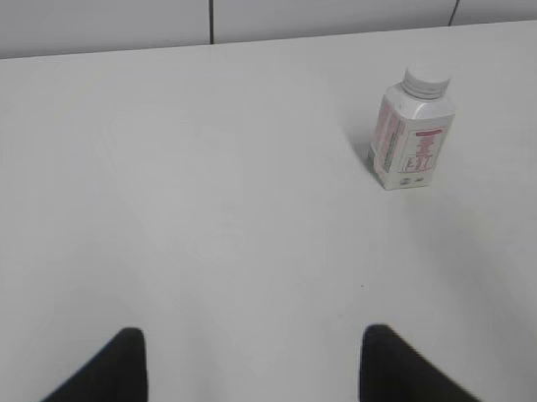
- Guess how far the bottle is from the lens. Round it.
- 17 inches
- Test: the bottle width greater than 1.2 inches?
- yes
